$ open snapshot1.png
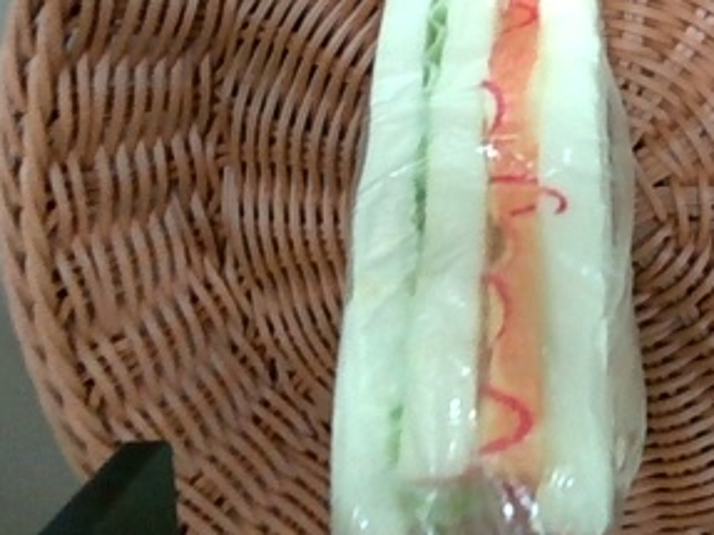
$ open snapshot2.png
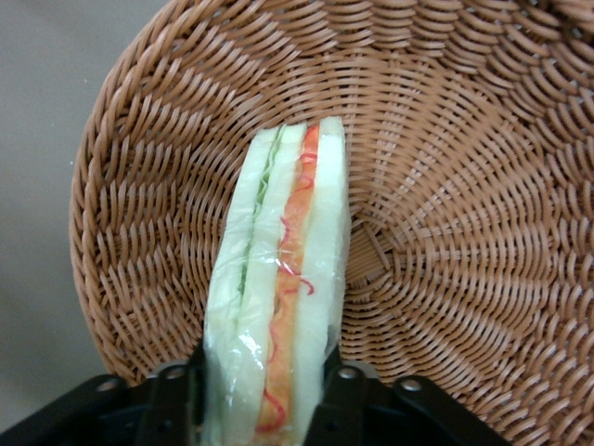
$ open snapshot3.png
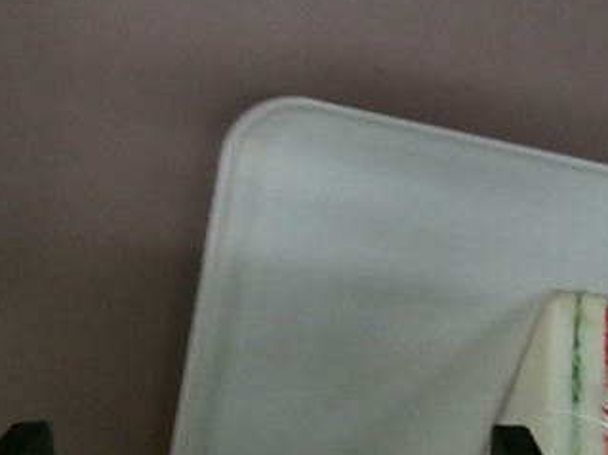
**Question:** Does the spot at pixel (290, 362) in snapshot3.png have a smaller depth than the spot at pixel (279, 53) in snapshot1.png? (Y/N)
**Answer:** N

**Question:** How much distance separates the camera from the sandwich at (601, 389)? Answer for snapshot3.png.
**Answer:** 33.0 centimeters

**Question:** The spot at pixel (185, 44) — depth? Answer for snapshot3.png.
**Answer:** 32.8 centimeters

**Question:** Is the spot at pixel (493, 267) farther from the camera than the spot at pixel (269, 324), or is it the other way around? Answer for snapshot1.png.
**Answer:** The spot at pixel (269, 324)

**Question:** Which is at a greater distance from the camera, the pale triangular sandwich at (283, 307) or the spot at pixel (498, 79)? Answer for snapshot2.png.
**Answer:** The spot at pixel (498, 79)

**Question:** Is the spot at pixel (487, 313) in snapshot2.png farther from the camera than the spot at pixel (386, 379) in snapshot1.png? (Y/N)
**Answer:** Y

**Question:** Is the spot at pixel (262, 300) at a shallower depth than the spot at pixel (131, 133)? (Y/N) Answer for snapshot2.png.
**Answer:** Y

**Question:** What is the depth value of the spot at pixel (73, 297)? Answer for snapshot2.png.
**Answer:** 25.8 centimeters

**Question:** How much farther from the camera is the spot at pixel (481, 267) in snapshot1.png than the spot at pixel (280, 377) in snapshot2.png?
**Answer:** 4.8 centimeters

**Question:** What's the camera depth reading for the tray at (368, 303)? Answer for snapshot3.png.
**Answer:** 36.3 centimeters

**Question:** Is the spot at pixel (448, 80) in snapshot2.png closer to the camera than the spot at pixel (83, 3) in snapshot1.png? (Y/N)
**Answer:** Y

